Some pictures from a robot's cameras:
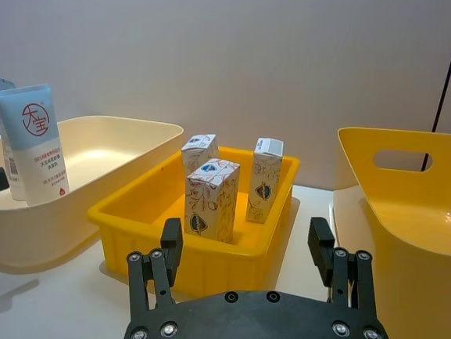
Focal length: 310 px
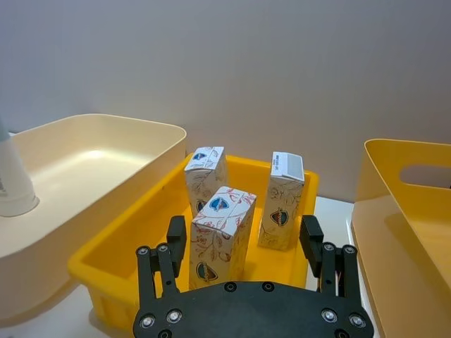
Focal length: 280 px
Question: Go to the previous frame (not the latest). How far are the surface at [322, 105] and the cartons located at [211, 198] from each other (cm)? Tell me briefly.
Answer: Straight line: 27.1 centimetres.

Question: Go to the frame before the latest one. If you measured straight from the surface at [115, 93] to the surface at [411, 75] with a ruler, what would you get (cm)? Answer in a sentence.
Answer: It's about 50.7 centimetres.

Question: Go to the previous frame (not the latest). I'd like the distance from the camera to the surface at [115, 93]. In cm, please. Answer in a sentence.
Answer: The depth is 60.3 centimetres.

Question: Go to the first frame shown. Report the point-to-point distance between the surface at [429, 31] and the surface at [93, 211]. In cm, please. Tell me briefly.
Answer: Somewhere around 45.9 centimetres.

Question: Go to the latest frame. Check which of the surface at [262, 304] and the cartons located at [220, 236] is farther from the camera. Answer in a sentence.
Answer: The cartons located at [220, 236] are deeper.

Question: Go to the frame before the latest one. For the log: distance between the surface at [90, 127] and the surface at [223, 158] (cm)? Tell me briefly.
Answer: Just about 31.3 centimetres.

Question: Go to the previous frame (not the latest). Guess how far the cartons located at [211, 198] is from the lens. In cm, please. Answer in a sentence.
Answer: It's 29.6 centimetres away.

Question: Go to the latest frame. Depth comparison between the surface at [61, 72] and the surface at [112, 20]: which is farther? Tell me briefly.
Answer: Farther: the surface at [61, 72]

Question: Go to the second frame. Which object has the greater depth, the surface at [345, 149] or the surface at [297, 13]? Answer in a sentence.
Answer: The more distant is the surface at [345, 149].

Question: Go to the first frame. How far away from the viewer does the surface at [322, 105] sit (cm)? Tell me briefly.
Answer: Depth: 47.1 centimetres.

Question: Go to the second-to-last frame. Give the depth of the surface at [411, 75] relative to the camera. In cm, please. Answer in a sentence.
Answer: That's 41.5 centimetres.

